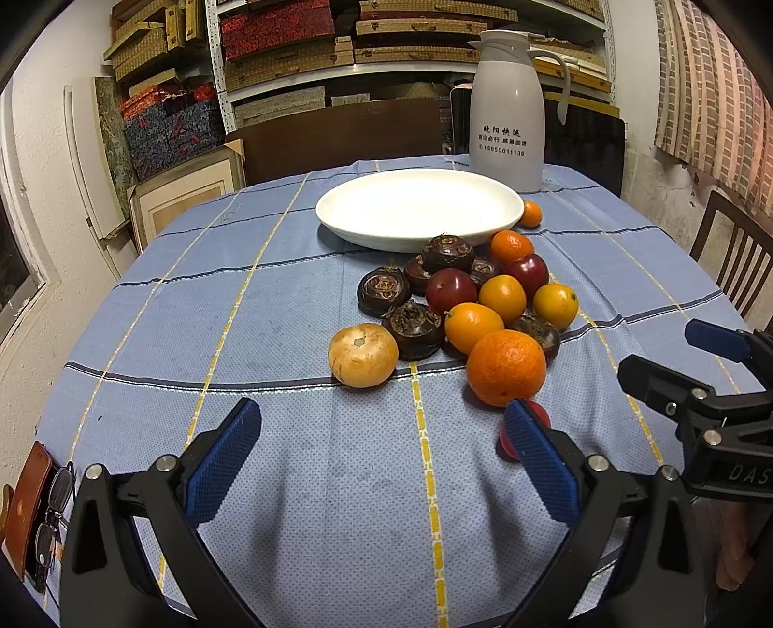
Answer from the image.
Operator: If the white thermos jug shifted slightly left in the frame, would the horizontal distance between the white thermos jug and the tan round fruit at (x=363, y=351) shrink?
Robot: yes
Operator: Claim one: the white thermos jug sits left of the tan round fruit at (x=363, y=351). Claim two: the white thermos jug sits right of the tan round fruit at (x=363, y=351). Which claim is true, the second claim or the first claim?
Robot: the second claim
Operator: If a second camera were placed far out along the first camera's view direction, facing back at it, which object would it see as more distant, the white thermos jug or the tan round fruit at (x=363, y=351)?
Robot: the tan round fruit
